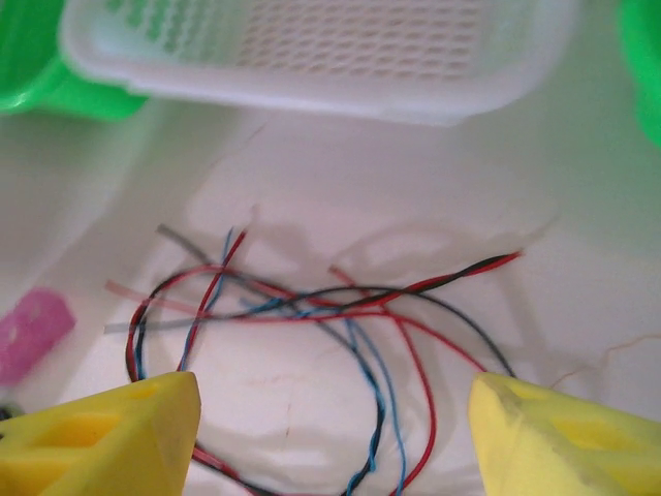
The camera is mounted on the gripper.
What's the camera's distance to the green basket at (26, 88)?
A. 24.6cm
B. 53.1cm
A.
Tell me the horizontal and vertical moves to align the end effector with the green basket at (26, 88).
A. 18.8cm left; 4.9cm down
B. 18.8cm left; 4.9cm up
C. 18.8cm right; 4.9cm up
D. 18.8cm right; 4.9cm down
B.
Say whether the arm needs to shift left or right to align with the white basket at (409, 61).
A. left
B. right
B.
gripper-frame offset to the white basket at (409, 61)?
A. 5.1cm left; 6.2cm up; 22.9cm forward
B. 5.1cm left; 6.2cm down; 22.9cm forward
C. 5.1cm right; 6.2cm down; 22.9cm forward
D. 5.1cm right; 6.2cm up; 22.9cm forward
D.
